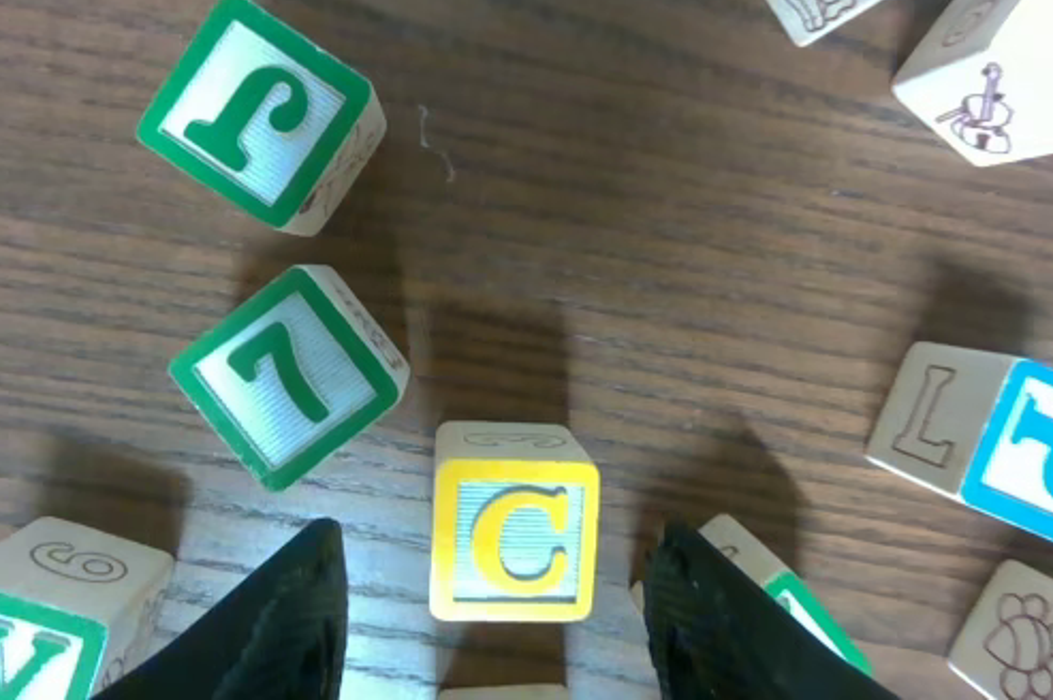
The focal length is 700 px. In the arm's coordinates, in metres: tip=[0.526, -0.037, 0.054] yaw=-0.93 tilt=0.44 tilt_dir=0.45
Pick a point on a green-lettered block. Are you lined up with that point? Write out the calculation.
Green-lettered block: pixel (265, 122)
Going straight down, the gripper lands at: (473, 504)
Error right in the image ~ -0.036 m
Error up in the image ~ 0.066 m
Image right, in the arm's axes = (cos(yaw), sin(yaw)) = (cos(-0.93), sin(-0.93)) = (0.598, -0.802)
Image up, in the arm's axes = (-sin(yaw), cos(yaw)) = (0.802, 0.598)
Move = error right * image right + error up * image up = -0.036 * (0.598, -0.802) + 0.066 * (0.802, 0.598) = (0.031, 0.068) m
New position = tip + move = (0.526, -0.037) + (0.031, 0.068) = (0.557, 0.031) m
Length of the move = sqrt(0.031**2 + 0.068**2) = 0.075 m
Lined up (within 0.02 m)? 0.075 >= 0.02, so no
